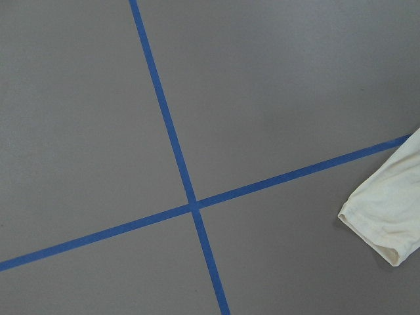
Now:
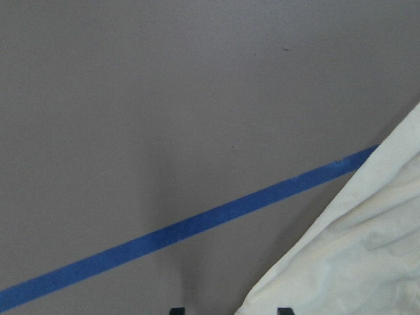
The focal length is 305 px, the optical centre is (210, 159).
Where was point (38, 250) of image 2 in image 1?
[260, 171]
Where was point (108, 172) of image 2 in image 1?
[286, 142]
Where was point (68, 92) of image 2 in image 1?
[269, 110]
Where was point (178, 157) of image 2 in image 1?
[314, 137]
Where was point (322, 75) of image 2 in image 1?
[381, 100]
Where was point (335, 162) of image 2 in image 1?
[390, 141]
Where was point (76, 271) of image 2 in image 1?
[274, 181]
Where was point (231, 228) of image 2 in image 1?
[339, 168]
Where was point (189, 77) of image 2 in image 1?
[318, 103]
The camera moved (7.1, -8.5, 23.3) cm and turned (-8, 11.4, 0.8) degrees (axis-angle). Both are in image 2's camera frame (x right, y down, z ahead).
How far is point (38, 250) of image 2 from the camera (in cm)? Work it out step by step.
Same point in image 1: (260, 171)
Lens distortion: small
Corrected for the turn = (260, 171) rotated by (8, -11.4, -0.8) degrees = (199, 128)
Disparity in x = 199 - 38 = 161 px
Pixels from centre = 199 - 210 = -11 px
Depth = (focal length · move right - pixels from centre · move ahead) / disparity = (305 · 7.1 - (-11) · 23.3) / 161 = (2165.5 - (-256.3)) / 161 = 2421.8 / 161 = 15.0 cm
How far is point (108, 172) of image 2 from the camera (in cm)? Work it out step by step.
Same point in image 1: (286, 142)
Lens distortion: small
Corrected for the turn = (286, 142) rotated by (8, -11.4, -0.8) degrees = (224, 99)
Disparity in x = 224 - 108 = 116 px
Pixels from centre = 224 - 210 = 14 px
Depth = (focal length · move right - pixels from centre · move ahead) / disparity = (305 · 7.1 - 14 · 23.3) / 116 = (2165.5 - 326.2) / 116 = 1839.3 / 116 = 15.9 cm
